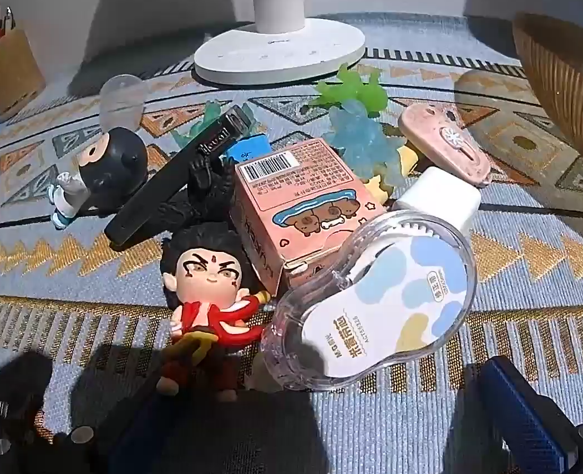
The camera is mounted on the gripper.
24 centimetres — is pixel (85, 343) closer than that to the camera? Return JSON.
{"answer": true}
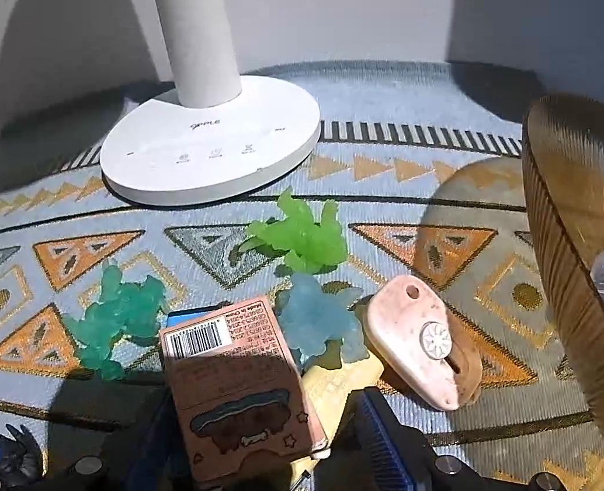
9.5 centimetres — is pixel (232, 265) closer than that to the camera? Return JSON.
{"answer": false}
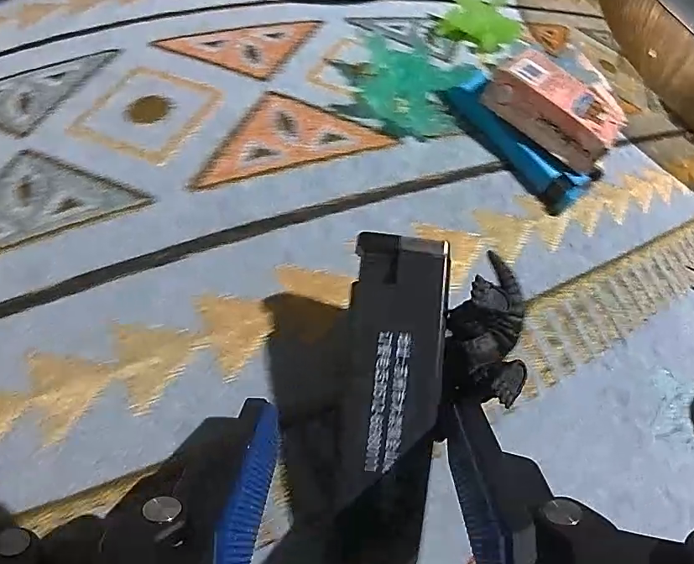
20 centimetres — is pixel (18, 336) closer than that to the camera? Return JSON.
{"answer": true}
